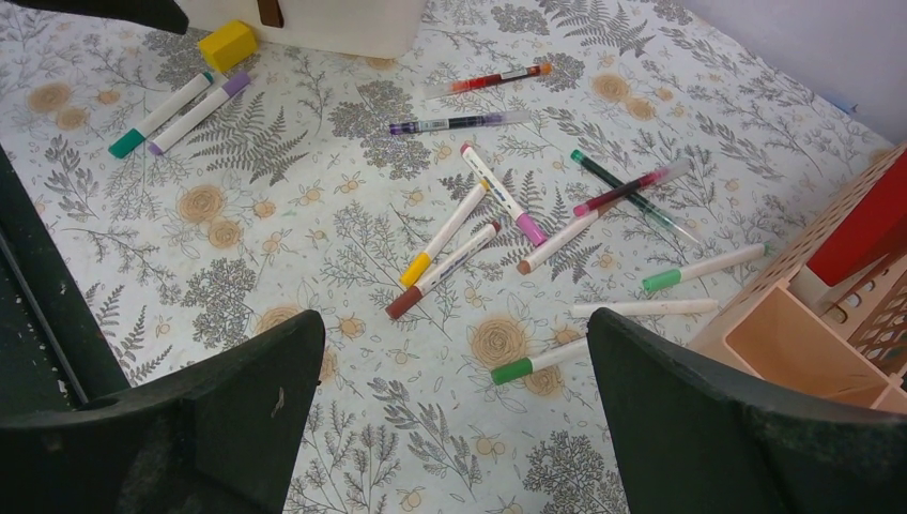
If the items were numbered upward starting from the bottom of the picture, which of the green-capped pen seen at (662, 218) or the red pen seen at (461, 86) gets the larger number?
Answer: The red pen.
Suppose the green-capped pen seen at (662, 218) is to be moved into the purple pen seen at (165, 139)'s column of the photo. Is the needed shift toward the right?
Answer: No.
If a plate must go to the right of both the green-capped pen seen at (662, 218) and the purple pen seen at (165, 139) in the image, which one must it go beside, the green-capped pen seen at (662, 218) or the purple pen seen at (165, 139)?
Answer: The green-capped pen.
If you scatter-plot the objects' pixel coordinates on matplotlib's default y-up axes without inverting them, which of the purple pen seen at (165, 139) or the green-capped pen seen at (662, 218) is plotted higher?
Answer: The green-capped pen.
